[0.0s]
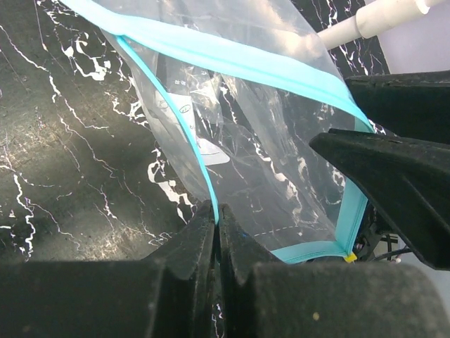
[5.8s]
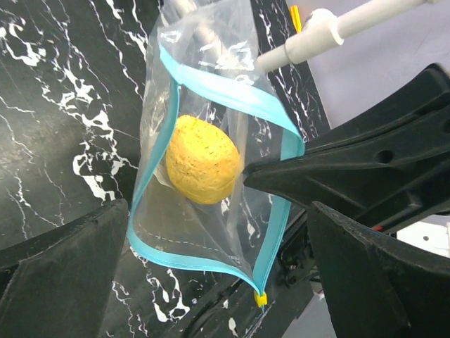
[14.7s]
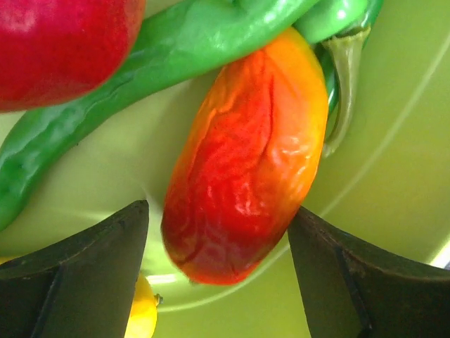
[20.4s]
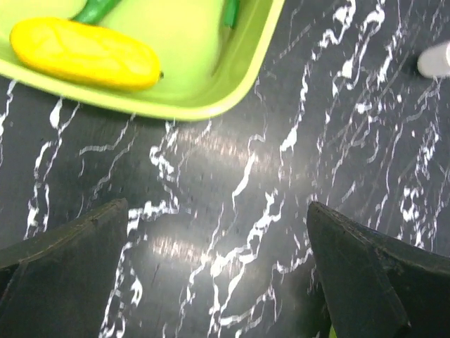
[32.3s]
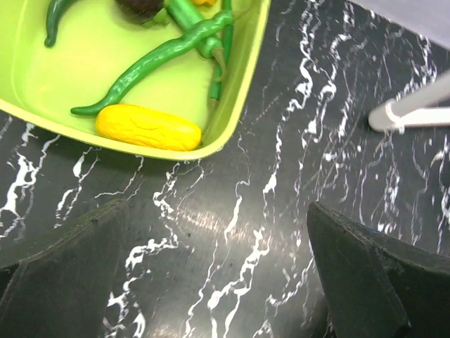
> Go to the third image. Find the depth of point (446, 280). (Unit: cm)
4.5 centimeters
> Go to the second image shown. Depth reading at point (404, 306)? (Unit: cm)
7.2 centimeters
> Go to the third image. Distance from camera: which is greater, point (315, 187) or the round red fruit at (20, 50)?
point (315, 187)
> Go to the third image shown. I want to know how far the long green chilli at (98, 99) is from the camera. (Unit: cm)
9.8 centimeters
